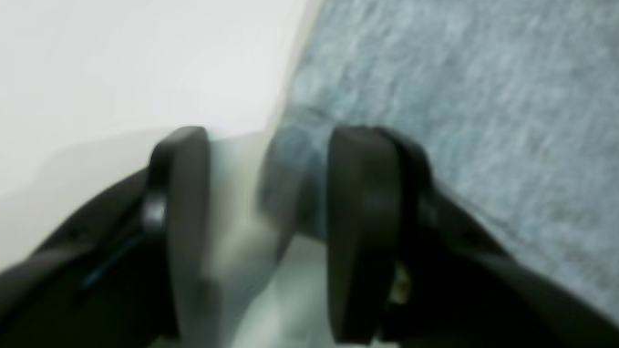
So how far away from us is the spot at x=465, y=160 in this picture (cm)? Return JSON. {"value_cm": 15.3}
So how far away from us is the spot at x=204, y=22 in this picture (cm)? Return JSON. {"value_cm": 13.3}
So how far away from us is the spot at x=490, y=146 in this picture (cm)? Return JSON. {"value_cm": 15.6}
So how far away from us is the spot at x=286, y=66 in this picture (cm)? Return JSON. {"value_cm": 14.1}
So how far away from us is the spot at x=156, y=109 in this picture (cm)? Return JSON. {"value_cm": 13.1}
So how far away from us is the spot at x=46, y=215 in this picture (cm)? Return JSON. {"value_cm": 12.3}
